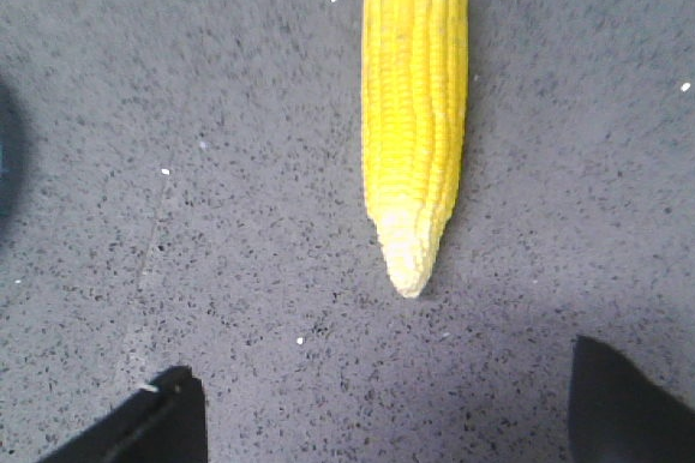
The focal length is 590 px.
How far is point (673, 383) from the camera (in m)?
0.251
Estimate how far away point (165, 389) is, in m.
0.101
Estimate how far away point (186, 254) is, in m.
0.272
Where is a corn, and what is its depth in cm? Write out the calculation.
Pixel: (414, 7)
Opposite edges: (363, 131), (463, 133)
Size in pixels = √((463 - 363)² + (133 - 131)²) = 100 px
Actual size ≈ 4.3 cm
Distance from the camera = focal length · actual size / size in pixels = 590 · 4.3 / 100 = 25.4 cm
